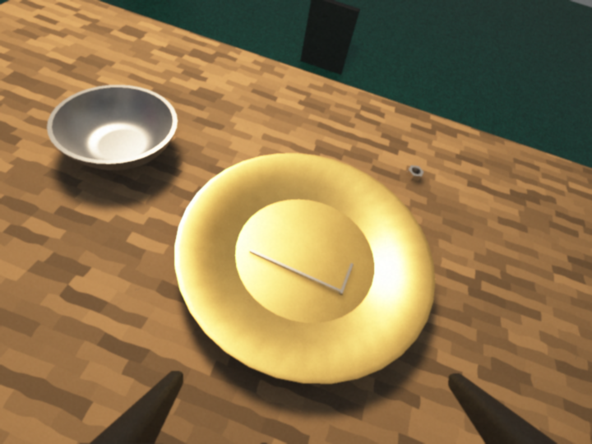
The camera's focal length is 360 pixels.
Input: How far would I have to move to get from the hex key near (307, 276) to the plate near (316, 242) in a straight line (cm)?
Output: About 3.2 cm
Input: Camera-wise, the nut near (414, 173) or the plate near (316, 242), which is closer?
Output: The plate
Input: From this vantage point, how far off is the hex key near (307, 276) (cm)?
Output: About 24.6 cm
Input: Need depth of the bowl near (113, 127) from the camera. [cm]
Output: About 30.2 cm
